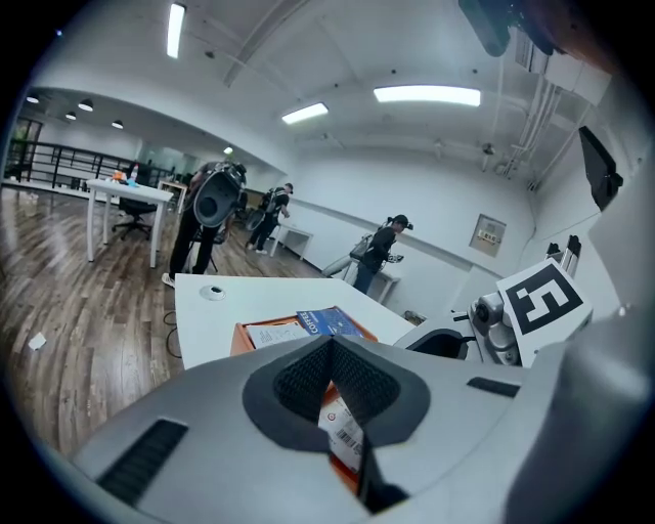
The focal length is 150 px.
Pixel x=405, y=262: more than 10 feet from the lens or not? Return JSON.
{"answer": false}
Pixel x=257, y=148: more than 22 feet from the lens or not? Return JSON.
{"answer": false}
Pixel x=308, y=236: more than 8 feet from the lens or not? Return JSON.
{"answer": true}
